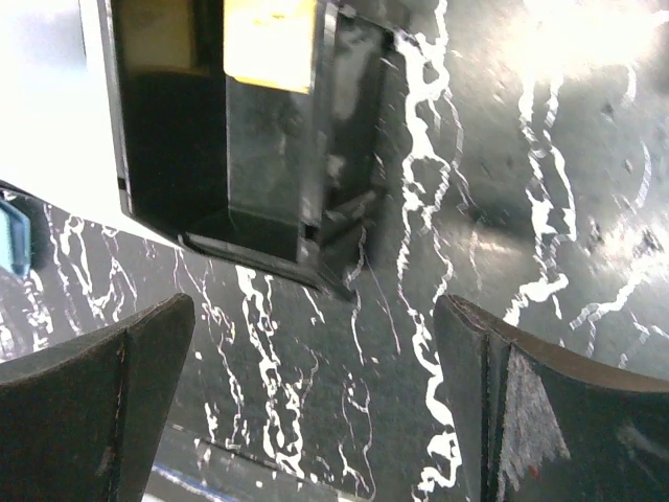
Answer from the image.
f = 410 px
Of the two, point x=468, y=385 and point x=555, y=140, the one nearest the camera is point x=468, y=385.
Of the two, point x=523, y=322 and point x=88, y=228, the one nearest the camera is point x=523, y=322.
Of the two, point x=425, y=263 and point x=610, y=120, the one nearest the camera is point x=610, y=120.
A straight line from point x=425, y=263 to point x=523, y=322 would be 6.1cm long.
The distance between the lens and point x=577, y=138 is 18.3cm.
